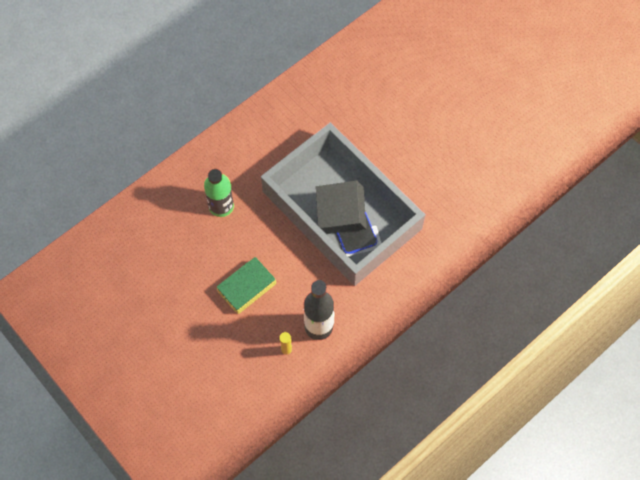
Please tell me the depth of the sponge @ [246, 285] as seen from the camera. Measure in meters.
2.13 m.
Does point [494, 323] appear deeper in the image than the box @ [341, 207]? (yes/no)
Yes.
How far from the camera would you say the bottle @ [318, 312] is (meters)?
1.97 m.
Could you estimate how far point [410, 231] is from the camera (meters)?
2.15 m.
